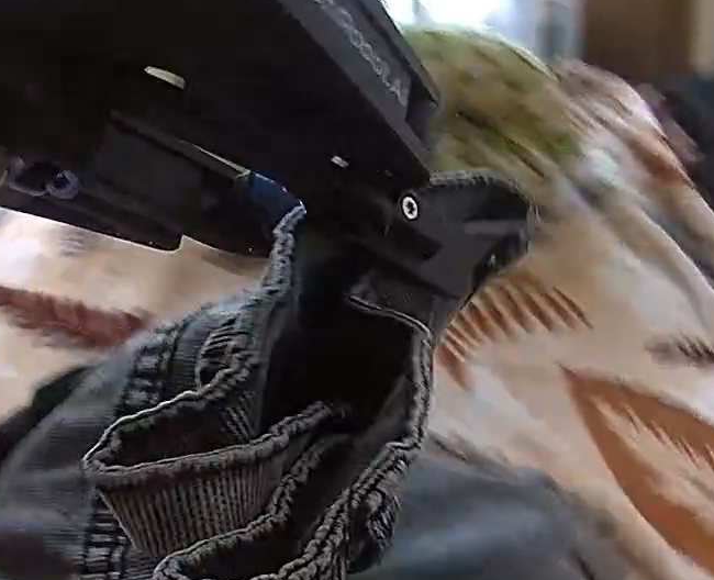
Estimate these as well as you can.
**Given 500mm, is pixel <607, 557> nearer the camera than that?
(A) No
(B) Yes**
(B) Yes

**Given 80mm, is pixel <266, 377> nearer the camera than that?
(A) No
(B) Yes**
(A) No

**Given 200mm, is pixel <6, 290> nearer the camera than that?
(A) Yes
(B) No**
(B) No

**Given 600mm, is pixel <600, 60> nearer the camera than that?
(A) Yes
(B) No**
(B) No

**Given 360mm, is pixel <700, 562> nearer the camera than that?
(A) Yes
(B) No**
(A) Yes

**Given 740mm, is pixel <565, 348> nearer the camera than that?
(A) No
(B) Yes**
(B) Yes

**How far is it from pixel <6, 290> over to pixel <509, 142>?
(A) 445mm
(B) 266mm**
(A) 445mm

